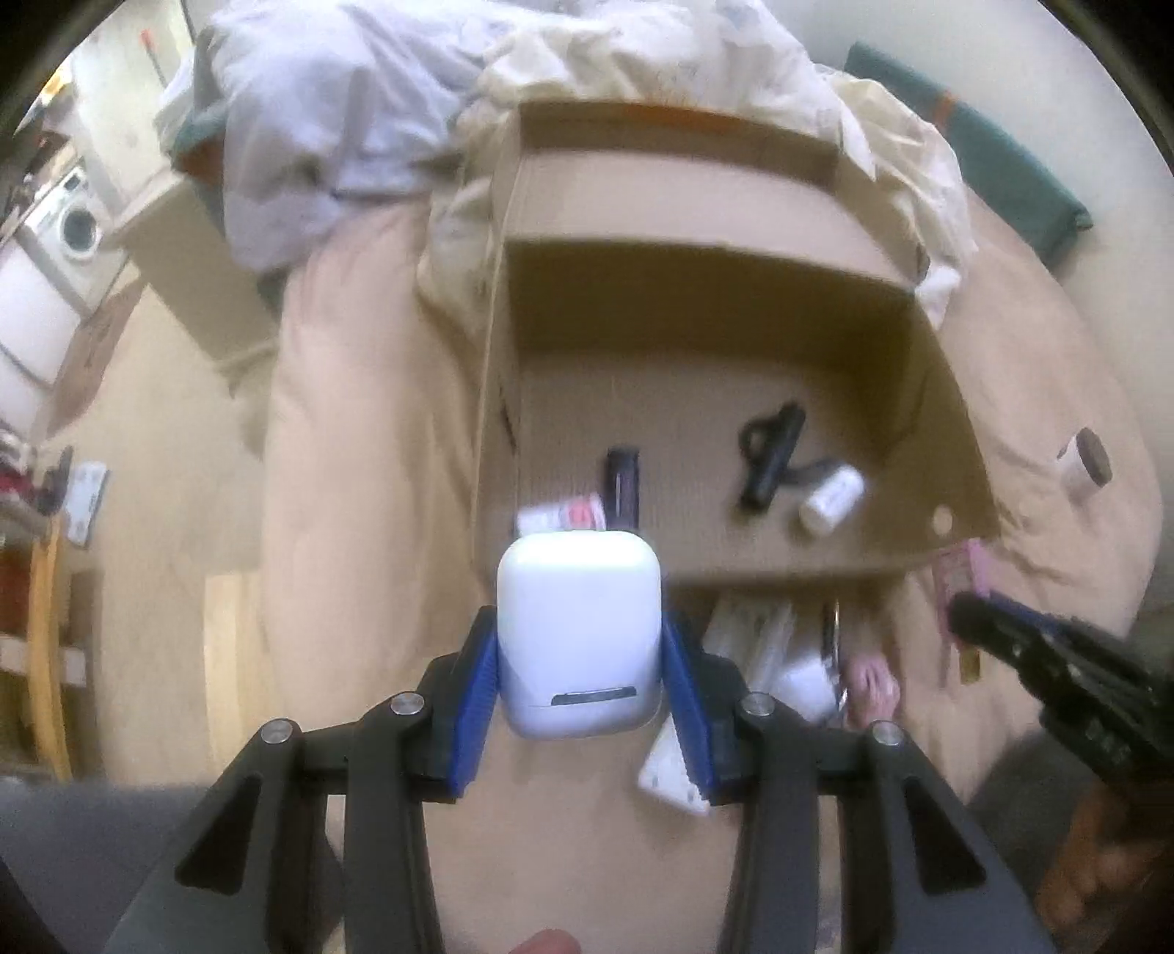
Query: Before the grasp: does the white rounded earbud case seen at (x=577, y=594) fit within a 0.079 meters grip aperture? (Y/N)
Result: Y
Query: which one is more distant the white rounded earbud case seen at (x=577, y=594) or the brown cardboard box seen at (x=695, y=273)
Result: the brown cardboard box
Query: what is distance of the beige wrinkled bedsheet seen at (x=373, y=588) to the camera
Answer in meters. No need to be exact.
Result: 0.25 meters
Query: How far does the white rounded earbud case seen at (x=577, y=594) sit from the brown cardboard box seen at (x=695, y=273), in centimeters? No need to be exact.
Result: 21 centimeters
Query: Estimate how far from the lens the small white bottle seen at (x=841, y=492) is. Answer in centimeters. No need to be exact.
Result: 25 centimeters
